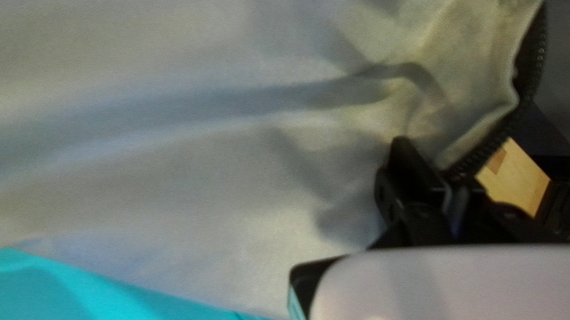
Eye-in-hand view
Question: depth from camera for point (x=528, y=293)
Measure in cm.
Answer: approximately 7.2 cm

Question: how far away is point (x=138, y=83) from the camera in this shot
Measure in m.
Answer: approximately 0.152 m

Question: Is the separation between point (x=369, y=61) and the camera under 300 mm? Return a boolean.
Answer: true

